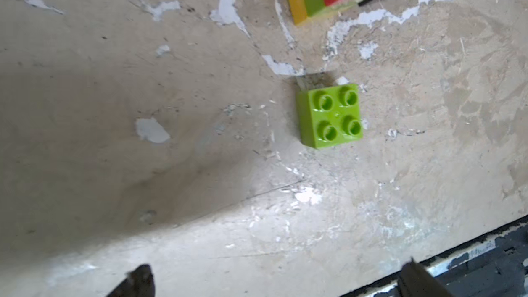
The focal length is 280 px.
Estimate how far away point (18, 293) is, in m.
0.134
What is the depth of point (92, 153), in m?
0.140
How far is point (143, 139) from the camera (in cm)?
14.8
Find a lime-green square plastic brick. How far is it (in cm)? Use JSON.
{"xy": [326, 107], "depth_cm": 15.9}
